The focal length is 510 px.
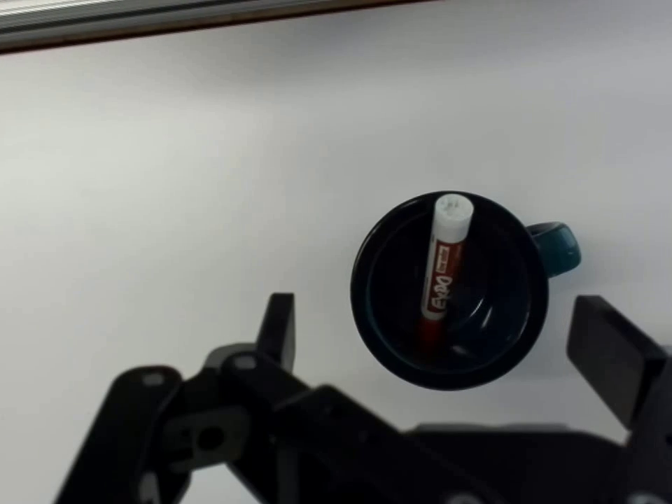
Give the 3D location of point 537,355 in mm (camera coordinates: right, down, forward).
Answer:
(138, 72, 354)

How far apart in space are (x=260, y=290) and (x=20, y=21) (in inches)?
9.51

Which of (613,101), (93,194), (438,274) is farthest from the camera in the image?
(93,194)

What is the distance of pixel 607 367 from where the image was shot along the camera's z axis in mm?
137

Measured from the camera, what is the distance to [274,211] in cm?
36.3

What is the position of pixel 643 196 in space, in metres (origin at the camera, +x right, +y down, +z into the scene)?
(0.206, -0.037, 0.346)

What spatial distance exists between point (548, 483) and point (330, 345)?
28.4cm

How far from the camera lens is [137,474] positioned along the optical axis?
0.269 ft

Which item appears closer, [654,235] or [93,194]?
[654,235]

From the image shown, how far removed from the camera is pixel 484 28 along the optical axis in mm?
350

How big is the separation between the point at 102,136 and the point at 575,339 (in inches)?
13.31

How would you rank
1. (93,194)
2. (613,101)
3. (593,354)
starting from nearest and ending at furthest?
1. (593,354)
2. (613,101)
3. (93,194)

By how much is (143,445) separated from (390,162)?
293 mm

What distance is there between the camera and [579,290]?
351 mm

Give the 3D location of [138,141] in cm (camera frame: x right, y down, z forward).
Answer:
(-14.1, -7.9, 36.6)

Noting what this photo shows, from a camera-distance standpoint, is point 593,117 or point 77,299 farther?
point 77,299

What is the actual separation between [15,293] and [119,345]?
0.281 feet

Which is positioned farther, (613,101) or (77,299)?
(77,299)

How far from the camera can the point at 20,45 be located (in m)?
0.369

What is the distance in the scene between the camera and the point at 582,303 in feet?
0.499

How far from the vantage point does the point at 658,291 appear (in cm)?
34.7

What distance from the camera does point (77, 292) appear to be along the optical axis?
0.372 metres

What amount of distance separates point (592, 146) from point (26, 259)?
407 millimetres
